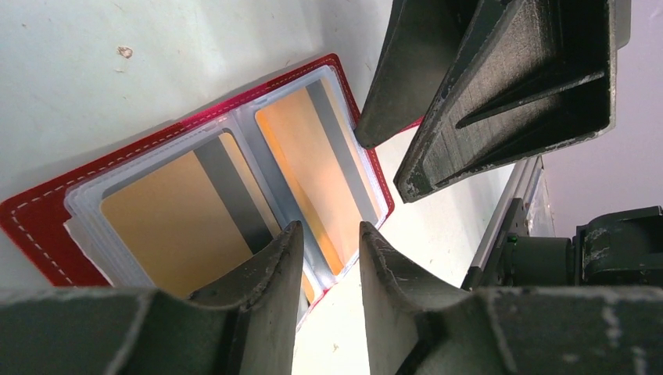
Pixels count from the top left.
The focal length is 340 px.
sideways alignment to the red card holder located at (x=35, y=215) = Left 0.077 m
